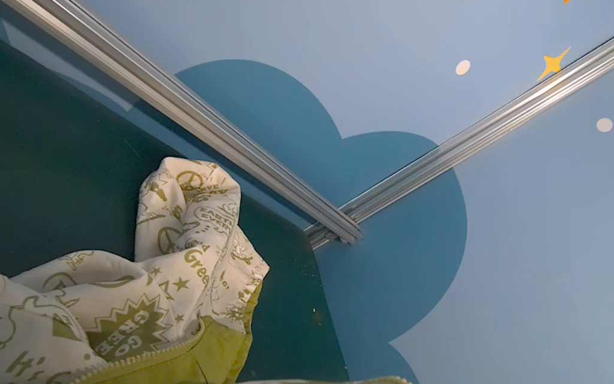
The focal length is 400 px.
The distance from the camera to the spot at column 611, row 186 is 581 mm.
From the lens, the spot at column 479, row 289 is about 645 mm away.
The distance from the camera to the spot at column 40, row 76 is 467 mm.
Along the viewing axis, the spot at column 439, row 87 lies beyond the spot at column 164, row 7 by 164 mm.
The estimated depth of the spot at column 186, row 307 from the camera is 350 mm.
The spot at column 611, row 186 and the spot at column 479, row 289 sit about 269 mm from each other.
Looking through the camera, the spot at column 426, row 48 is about 576 mm away.
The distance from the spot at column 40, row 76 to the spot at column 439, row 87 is 499 mm.
